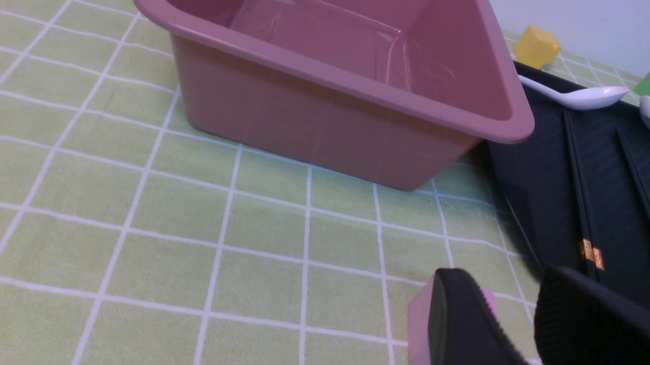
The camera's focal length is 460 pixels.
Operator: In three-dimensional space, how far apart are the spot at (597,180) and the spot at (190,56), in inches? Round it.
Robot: I'd say 14 in.
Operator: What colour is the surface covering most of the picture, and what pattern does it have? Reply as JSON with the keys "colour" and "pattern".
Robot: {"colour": "green", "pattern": "white grid lines"}
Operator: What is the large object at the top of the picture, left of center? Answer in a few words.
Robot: A dull pink plastic bin
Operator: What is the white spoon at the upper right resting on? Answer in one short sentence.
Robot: The white spoon is resting on a black tray.
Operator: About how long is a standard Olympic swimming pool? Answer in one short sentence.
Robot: An Olympic swimming pool is 50 meters long.
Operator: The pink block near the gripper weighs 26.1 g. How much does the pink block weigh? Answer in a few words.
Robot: 26.1 g
